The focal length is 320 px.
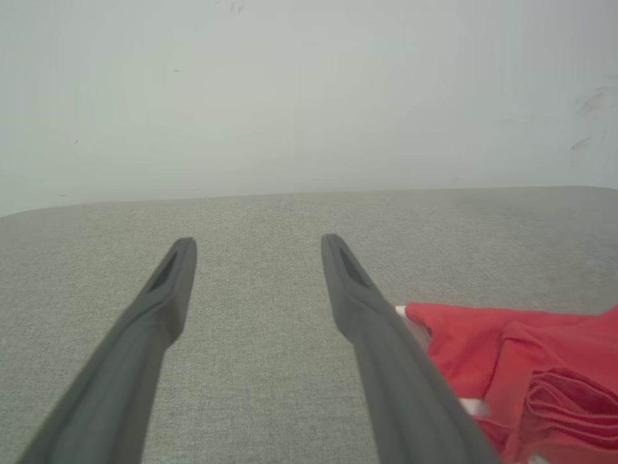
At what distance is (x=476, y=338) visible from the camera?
23.5 centimetres

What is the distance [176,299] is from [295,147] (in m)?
0.573

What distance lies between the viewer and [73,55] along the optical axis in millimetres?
466

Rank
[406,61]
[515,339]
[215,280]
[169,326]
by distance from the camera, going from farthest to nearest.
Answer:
[406,61]
[215,280]
[515,339]
[169,326]

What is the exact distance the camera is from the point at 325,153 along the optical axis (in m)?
0.639

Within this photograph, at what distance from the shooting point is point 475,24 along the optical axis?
56.1cm

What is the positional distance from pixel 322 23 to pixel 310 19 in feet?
0.072

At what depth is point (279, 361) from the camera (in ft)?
0.772

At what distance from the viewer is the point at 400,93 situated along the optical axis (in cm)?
60.2

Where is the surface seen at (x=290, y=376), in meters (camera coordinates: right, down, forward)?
(-0.014, 0.103, 0.227)

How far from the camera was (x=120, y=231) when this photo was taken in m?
0.366

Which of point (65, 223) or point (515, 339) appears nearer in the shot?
point (515, 339)

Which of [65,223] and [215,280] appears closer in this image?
[215,280]

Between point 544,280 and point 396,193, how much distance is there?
22.3cm

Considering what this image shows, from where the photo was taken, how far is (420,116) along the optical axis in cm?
63.5

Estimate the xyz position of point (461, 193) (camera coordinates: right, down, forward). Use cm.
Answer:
(23.5, -6.0, 51.4)

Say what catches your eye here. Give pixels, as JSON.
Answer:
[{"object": "garment", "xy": [559, 360]}]

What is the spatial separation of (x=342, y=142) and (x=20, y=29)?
586 millimetres
